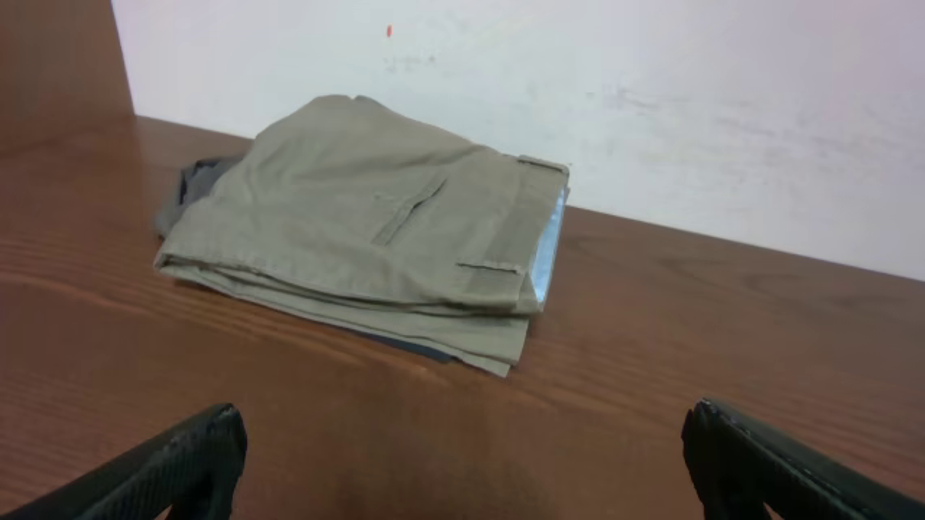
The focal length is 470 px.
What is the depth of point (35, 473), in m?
0.230
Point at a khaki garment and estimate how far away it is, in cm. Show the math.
Location: (367, 226)
Edges: (224, 175), (529, 263)
Apparent size = √((529 − 224)² + (263 − 175)²) = 317 px
Actual size ≈ 26.0 cm
Distance from the camera = focal length × actual size ÷ apparent size = 470 × 26.0 ÷ 317 = 38.5 cm
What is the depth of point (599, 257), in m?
0.508
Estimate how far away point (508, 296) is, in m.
0.315
